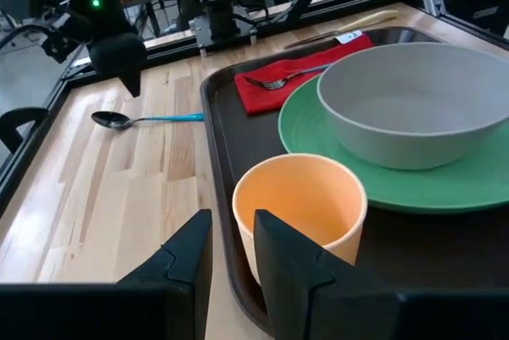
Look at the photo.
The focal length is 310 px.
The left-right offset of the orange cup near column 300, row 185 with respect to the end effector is 6 centimetres right.
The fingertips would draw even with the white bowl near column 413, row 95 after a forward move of 27 centimetres.
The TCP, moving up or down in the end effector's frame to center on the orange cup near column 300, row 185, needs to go 4 centimetres down.
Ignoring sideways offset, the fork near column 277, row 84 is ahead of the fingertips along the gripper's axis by 40 centimetres.
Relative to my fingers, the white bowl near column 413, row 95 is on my right.
